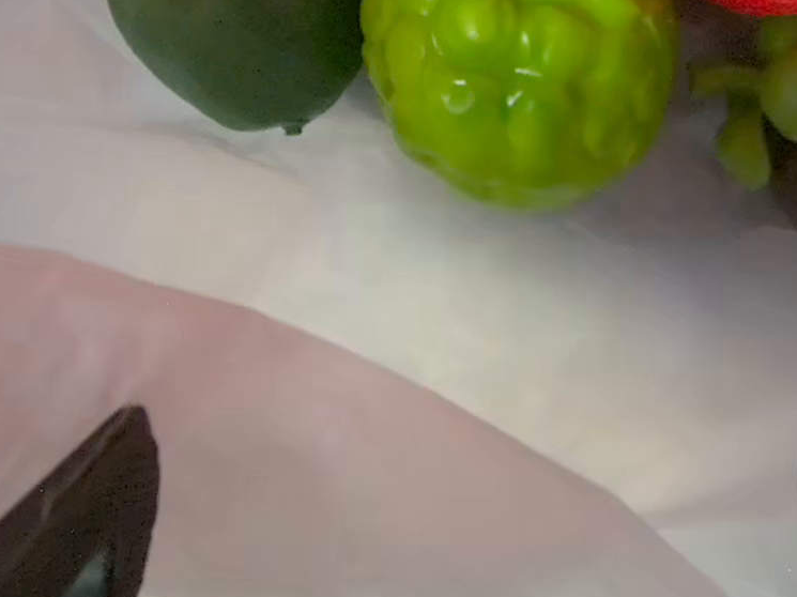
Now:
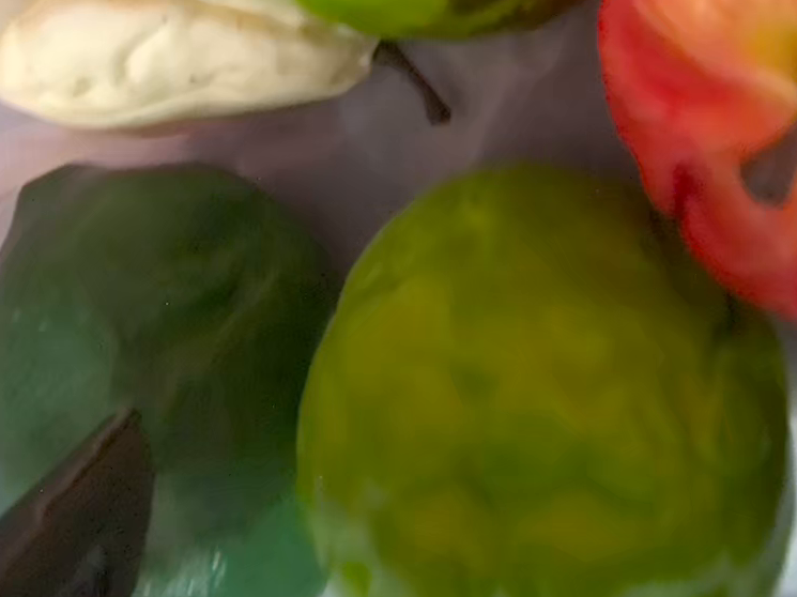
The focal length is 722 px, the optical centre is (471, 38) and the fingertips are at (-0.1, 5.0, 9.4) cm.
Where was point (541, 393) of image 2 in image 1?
out of view
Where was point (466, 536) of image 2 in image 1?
[493, 17]
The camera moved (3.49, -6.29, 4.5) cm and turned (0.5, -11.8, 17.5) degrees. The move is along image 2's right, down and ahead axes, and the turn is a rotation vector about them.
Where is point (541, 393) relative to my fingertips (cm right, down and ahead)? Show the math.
In image 1: out of view, so can't triangulate
Estimated depth ≈ 8.6 cm
Right of the camera ≈ 0.8 cm
Down from the camera ≈ 4.0 cm
From the fingertips = (right, down, depth) - fingertips = (0.8, 4.0, 8.6) - (-0.1, 5.0, 9.4) = (0.9, -1.0, -0.8) cm
If I closed now, would that point be between the fingertips? maybe
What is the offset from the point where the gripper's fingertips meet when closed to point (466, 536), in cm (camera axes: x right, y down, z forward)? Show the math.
In image 1: (493, 17)
Lens distortion: small
With the camera's turn undone = (493, 17) rotated by (-0.5, 11.8, -17.5) degrees = (636, -6)
Disparity in y = -6 - 536 = -542 px
Pixels from centre = -6 - 38 = -44 px
Depth = (focal length * move down - pixels from centre * move ahead) / disparity = (722 * (-6.29) - (-44) * 4.5) / (-542) = (-4541.38 - (-198)) / (-542) = -4343.38 / (-542) = 8.0 cm
Right of the camera ≈ -0.1 cm
Down from the camera ≈ 5.2 cm
From the fingertips = (right, down, depth) - fingertips = (-0.1, 5.2, 8.0) - (-0.1, 5.0, 9.4) = (0.0, 0.2, -1.4) cm
If I closed now, would that point be between the fingertips? yes
